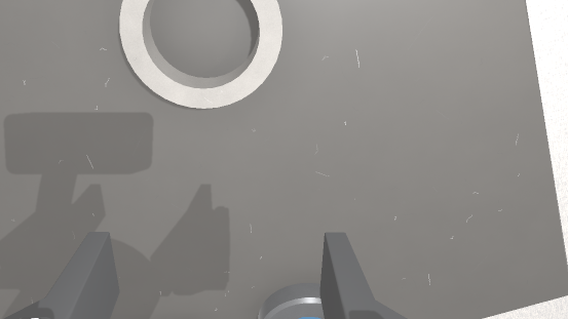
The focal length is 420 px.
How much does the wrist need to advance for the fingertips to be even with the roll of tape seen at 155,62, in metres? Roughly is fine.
~0.18 metres
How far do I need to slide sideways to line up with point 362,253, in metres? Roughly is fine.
0.11 metres right
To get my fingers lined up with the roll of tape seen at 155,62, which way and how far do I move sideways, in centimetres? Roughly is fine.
6 centimetres left
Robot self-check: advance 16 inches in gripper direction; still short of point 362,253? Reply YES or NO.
NO
